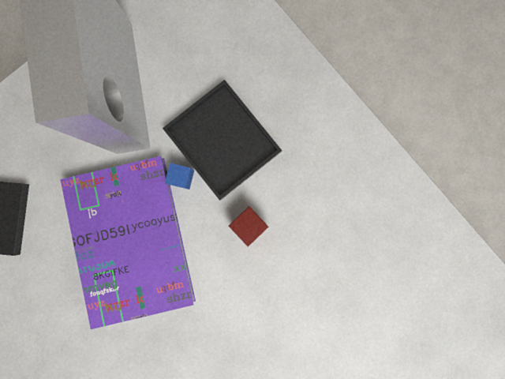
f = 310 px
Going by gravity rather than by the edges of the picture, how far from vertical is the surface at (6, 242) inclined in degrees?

90°.

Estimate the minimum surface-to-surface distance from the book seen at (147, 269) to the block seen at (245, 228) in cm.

5.9 centimetres.

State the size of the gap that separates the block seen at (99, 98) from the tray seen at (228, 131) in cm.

2.0 centimetres.

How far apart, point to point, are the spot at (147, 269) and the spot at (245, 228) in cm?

12.2 centimetres.

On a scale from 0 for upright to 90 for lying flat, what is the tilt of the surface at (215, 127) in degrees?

90°.

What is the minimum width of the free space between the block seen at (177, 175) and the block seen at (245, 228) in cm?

6.4 centimetres.

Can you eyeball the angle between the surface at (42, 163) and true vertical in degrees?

90°.

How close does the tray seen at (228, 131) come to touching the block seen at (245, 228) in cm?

2.6 centimetres.

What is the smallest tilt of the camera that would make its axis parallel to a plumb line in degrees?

3°.

